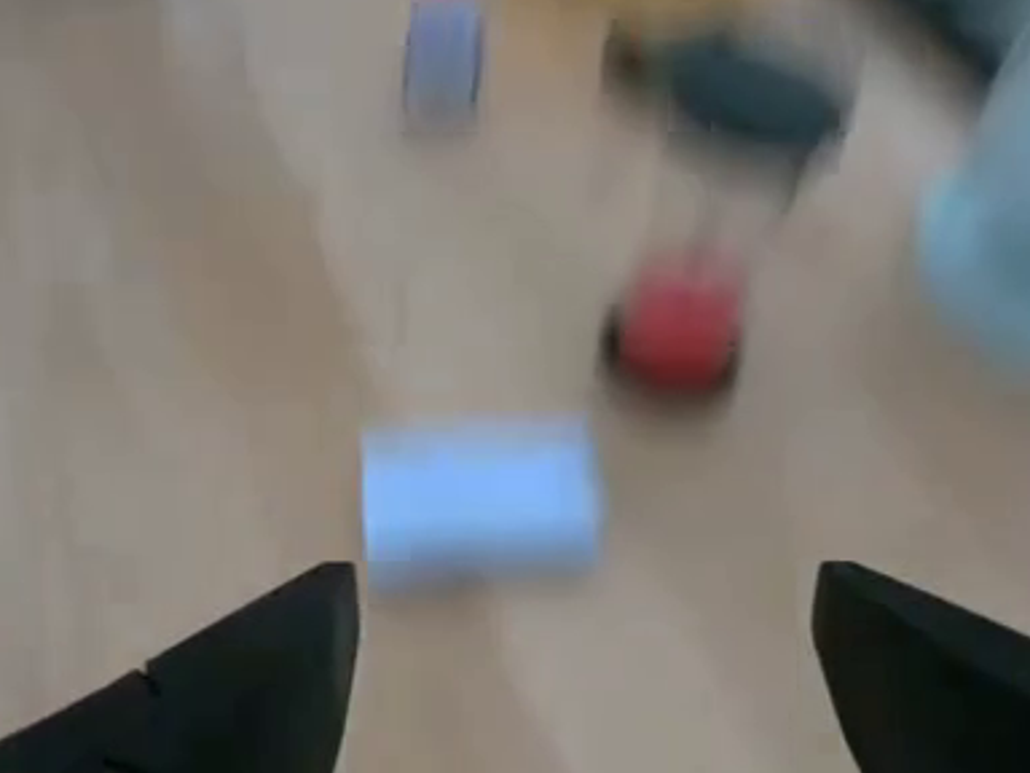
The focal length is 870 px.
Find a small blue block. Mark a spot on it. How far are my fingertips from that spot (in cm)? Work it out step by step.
Where the fingertips would meet: pixel (583, 594), depth: about 10.9 cm
Small blue block: pixel (481, 487), depth: about 23.2 cm
Ahead = object depth - fingertip depth = 23.2 - 10.9 = 12.3 cm
Right of the fingertips: about -1.5 cm
Down from the fingertips: about -0.7 cm
Total distance = sqrt(ahead^2 + right^2 + down^2) = sqrt(12.3^2 + (-1.5)^2 + (-0.7)^2) = 12.4 cm
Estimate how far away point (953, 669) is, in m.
0.08
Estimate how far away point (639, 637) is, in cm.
23.0
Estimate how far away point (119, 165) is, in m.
0.32
